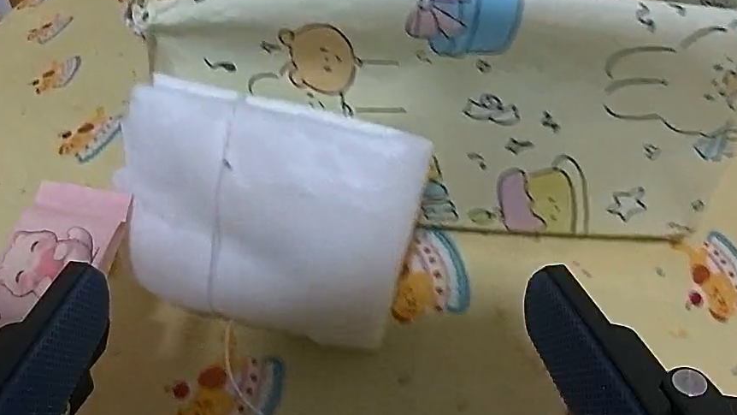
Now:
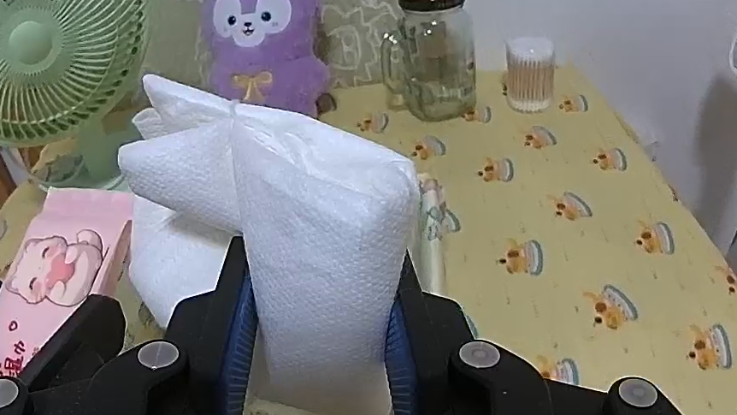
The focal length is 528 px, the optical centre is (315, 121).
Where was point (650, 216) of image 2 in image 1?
out of view
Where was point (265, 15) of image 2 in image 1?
out of view
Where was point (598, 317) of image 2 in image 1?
out of view
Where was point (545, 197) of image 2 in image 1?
out of view
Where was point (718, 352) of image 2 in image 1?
out of view
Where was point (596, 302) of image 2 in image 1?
out of view
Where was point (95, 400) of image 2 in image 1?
on the gripper
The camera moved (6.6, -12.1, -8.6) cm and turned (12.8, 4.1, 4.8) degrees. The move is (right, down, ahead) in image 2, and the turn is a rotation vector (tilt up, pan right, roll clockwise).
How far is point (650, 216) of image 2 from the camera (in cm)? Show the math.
In image 1: out of view, so can't triangulate
Depth by eye ≈ 37.9 cm
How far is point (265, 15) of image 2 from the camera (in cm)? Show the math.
In image 1: out of view, so can't triangulate
Depth by eye ≈ 56.6 cm
